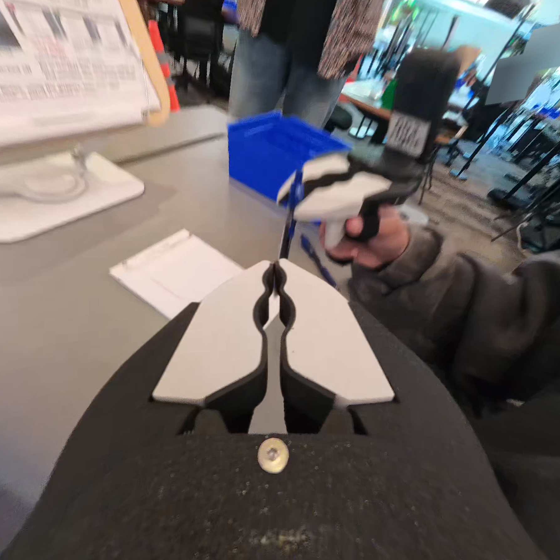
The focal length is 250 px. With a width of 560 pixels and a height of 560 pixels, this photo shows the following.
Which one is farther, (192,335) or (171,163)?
(171,163)

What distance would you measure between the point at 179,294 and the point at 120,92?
0.283 metres

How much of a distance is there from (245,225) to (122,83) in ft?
0.836

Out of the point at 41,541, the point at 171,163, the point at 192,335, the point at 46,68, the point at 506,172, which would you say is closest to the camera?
the point at 41,541

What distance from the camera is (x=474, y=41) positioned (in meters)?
3.996

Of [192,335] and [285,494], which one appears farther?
[192,335]

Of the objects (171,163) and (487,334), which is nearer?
(487,334)

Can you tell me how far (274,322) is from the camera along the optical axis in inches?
13.35

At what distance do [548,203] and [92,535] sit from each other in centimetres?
404.4

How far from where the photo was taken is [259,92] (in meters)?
0.921

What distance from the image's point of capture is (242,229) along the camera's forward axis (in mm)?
451

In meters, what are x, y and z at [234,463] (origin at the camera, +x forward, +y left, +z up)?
(0.047, 0.009, -0.035)

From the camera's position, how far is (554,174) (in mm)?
3633

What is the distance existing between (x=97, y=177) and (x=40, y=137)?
0.184 meters

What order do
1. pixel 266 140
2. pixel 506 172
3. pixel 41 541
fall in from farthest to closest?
1. pixel 506 172
2. pixel 266 140
3. pixel 41 541

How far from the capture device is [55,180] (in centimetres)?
39.4

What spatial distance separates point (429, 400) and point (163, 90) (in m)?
0.508

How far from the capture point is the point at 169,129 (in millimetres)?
636

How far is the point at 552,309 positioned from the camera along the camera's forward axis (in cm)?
32.1

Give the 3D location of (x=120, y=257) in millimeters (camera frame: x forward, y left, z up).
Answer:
(344, 221, 30)

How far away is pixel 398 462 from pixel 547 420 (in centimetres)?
35.3

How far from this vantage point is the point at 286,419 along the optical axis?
0.261 metres

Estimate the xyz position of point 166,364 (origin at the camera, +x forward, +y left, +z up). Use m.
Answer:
(0.071, 0.032, -0.024)
